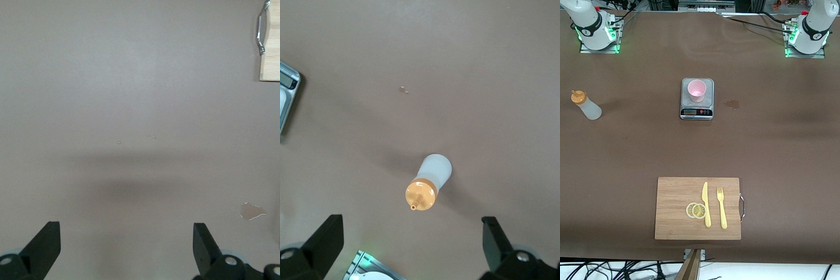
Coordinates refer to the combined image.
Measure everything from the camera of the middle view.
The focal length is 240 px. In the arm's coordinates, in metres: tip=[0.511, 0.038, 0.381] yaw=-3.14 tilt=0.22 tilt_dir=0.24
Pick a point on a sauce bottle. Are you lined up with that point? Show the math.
Sauce bottle: pixel (429, 181)
Where the gripper would land: (461, 132)
Gap right in the image ≈ -0.043 m
Gap up in the image ≈ -0.067 m
Image right, in the arm's axes = (cos(yaw), sin(yaw)) = (cos(-3.14), sin(-3.14)) = (-1.000, -0.002)
Image up, in the arm's axes = (-sin(yaw), cos(yaw)) = (0.002, -1.000)
Move = gap right × image right + gap up × image up = -0.043 × (-1.000, -0.002) + (-0.067) × (0.002, -1.000) = (0.043, 0.067) m
Goal = tip + move = (0.511, 0.038) + (0.043, 0.067) = (0.554, 0.105) m
Length of the move = √(0.043² + 0.067²) = 0.080 m
Lined up (within 0.02 m)? 0.080 ≥ 0.02, so no
